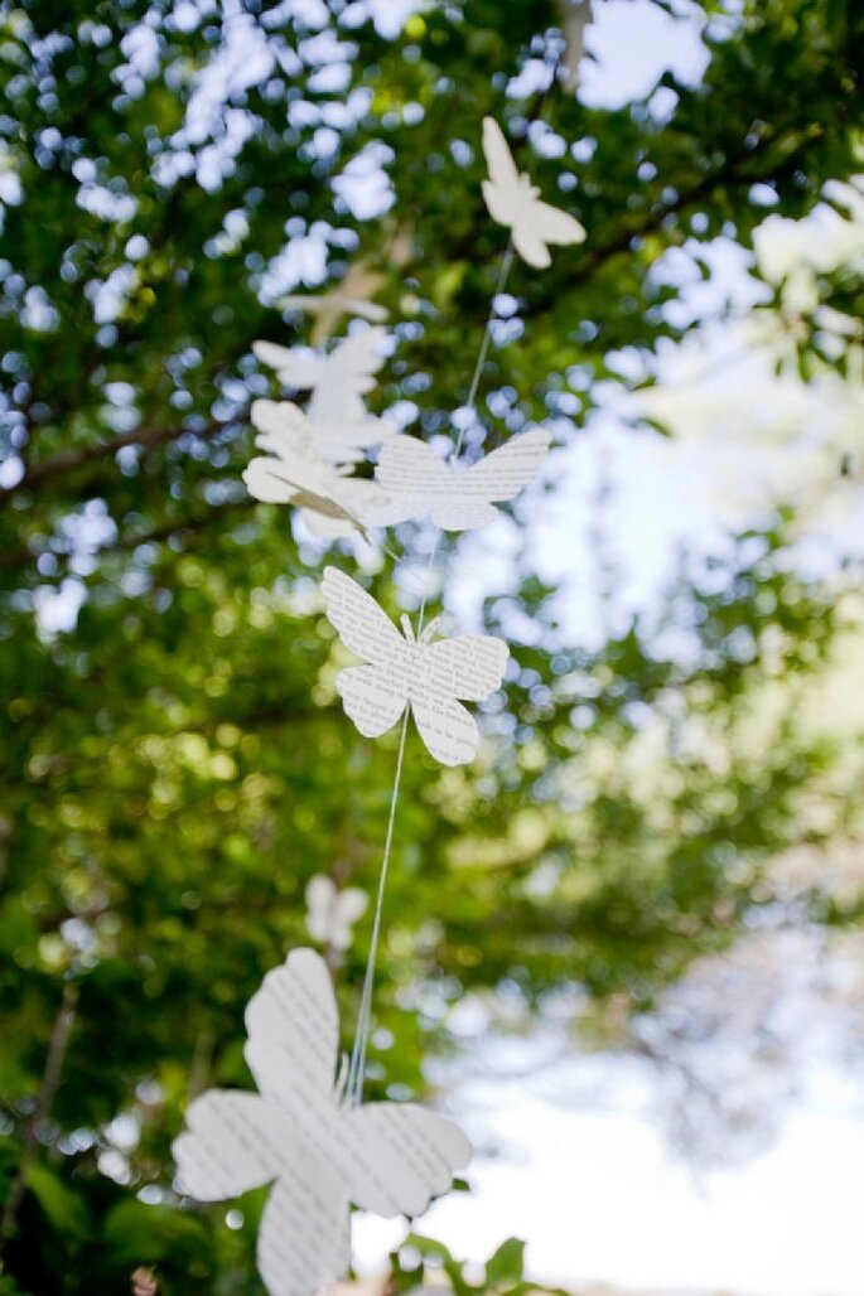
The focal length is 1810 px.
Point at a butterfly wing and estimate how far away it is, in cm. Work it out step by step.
Location: (293, 1033)
Edge pixels: (290, 1111), (298, 951)
Size in the image = √((298 - 290)² + (1111 - 951)²) = 160 px
Real size ≈ 4.5 cm
Depth = focal length · real size / size in the image = 1810 · 4.5 / 160 = 50.9 cm
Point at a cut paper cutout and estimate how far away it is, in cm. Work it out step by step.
Location: (410, 673)
Edge pixels: (322, 590), (478, 730)
Size in the image = √((478 - 322)² + (730 - 590)²) = 210 px
Real size ≈ 6.5 cm
Depth = focal length · real size / size in the image = 1810 · 6.5 / 210 = 56.0 cm
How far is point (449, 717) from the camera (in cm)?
55.5
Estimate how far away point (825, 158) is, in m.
0.739
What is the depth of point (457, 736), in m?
0.553
